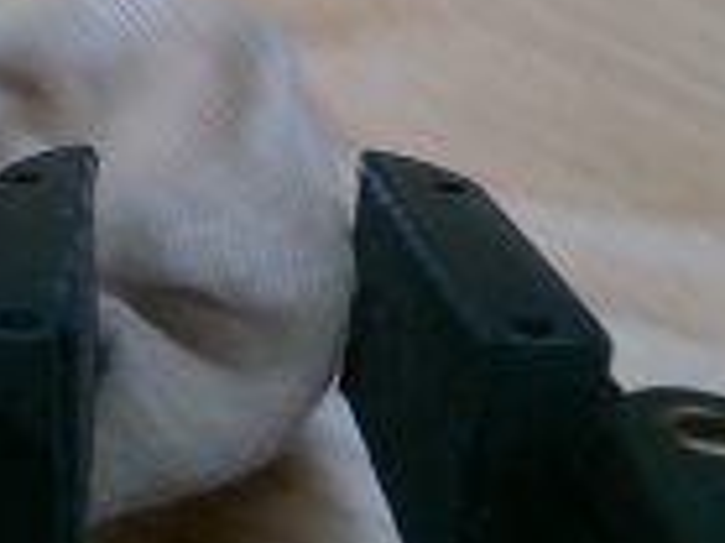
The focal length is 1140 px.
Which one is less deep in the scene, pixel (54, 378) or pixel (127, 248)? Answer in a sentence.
The nearer to the camera, of pixel (54, 378) and pixel (127, 248), is pixel (54, 378).
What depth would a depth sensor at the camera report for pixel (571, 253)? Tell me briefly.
The camera sees pixel (571, 253) at a depth of 13.8cm.
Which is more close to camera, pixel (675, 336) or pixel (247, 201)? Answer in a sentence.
In this photo, of pixel (675, 336) and pixel (247, 201), the one closer to the camera is pixel (247, 201).
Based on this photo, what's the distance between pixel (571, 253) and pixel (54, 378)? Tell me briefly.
The straight-line distance between pixel (571, 253) and pixel (54, 378) is 7.9cm.
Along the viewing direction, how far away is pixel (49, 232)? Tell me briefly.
The distance from the camera to pixel (49, 232) is 8.3cm.
